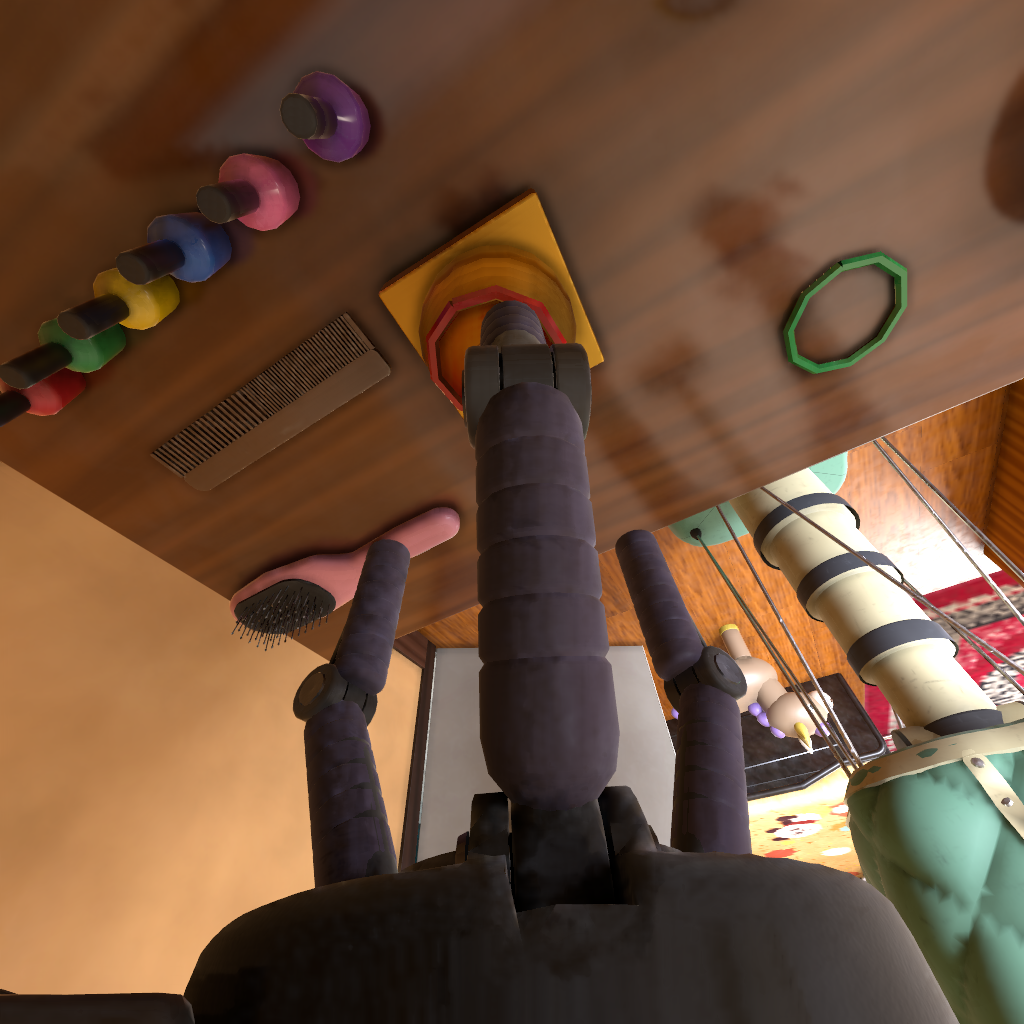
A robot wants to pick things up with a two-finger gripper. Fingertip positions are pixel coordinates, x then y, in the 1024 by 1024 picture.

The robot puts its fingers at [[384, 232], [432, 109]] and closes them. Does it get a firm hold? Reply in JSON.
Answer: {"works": false, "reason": "misses"}

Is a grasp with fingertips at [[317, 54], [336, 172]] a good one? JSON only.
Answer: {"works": true}

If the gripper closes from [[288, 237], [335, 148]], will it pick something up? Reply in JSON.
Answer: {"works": false, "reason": "slips"}

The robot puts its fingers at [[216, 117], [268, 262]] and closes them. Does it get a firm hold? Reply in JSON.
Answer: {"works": true}

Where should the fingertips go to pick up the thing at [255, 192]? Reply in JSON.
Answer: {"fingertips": [[226, 144], [272, 240]]}

